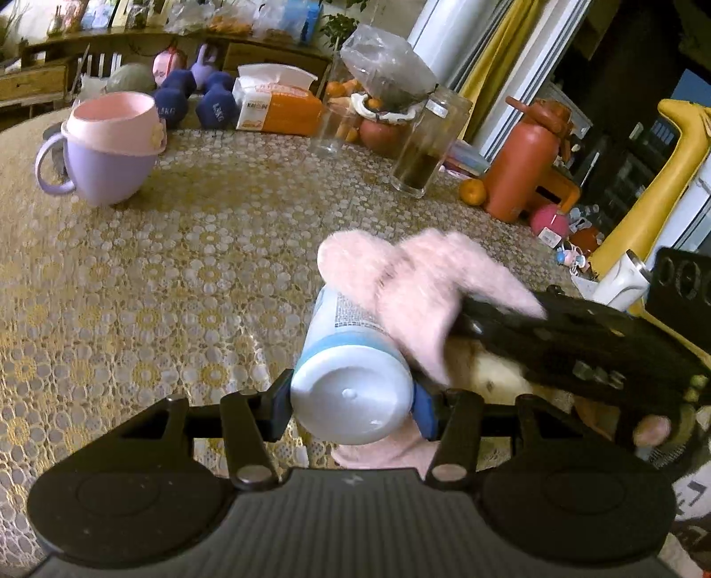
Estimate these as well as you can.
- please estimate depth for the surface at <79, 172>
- 7.8 inches
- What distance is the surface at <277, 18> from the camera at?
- 48.0 inches
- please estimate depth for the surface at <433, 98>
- 15.3 inches
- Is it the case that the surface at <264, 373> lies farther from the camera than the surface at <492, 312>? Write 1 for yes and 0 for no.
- 1
